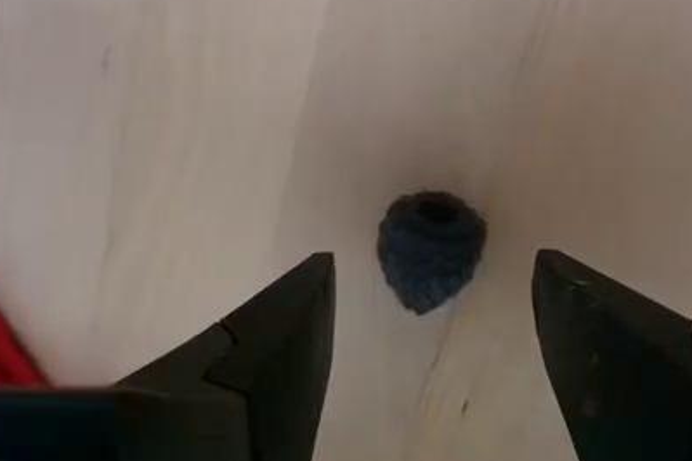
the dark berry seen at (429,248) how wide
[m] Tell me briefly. 0.022 m, roughly.
